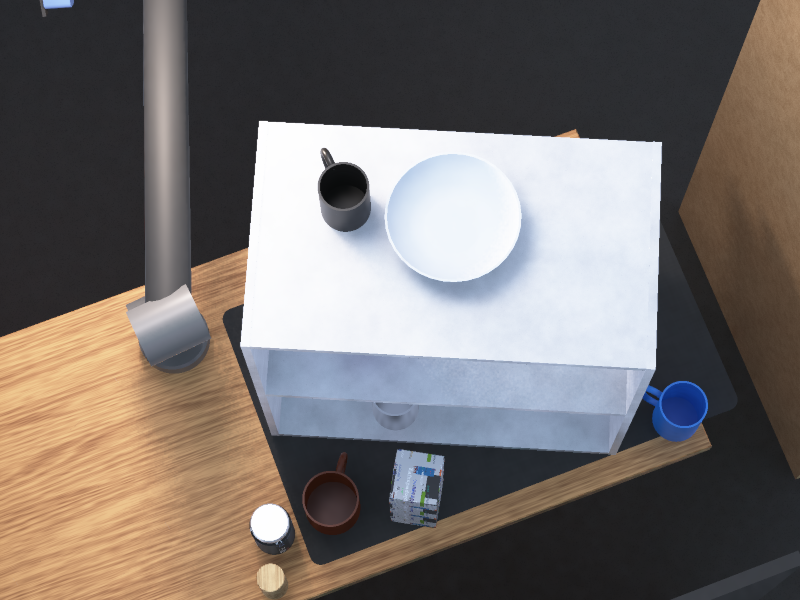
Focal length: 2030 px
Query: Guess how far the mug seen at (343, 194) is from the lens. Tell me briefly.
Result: I'd estimate 8.6ft.
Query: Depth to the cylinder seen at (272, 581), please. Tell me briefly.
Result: Close to 9.7ft.
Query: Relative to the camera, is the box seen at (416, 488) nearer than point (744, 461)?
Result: yes
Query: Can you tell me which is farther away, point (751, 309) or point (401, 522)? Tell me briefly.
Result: The more distant is point (751, 309).
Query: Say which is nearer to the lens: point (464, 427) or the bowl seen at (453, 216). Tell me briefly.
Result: The bowl seen at (453, 216) is closer to the camera.
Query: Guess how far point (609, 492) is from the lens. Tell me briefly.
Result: I'd estimate 12.6ft.
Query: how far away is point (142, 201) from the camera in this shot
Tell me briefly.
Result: Roughly 13.2ft.
